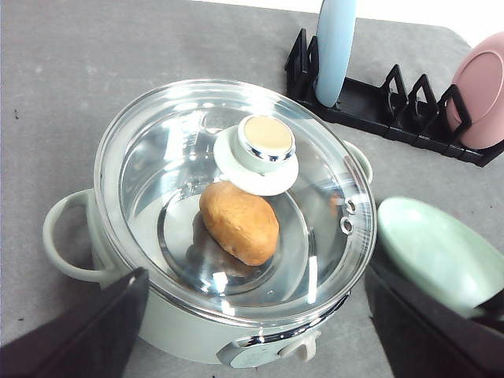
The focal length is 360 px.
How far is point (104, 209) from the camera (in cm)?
25.7
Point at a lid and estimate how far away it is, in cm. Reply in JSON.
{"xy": [156, 164], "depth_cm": 35.8}
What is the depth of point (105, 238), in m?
0.250
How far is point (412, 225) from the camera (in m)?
0.501
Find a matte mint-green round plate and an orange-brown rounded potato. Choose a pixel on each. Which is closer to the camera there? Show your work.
Matte mint-green round plate: pixel (438, 252), depth ≈ 48.2 cm
Orange-brown rounded potato: pixel (240, 220), depth ≈ 33.4 cm
Depths: 33.4 < 48.2
Answer: orange-brown rounded potato
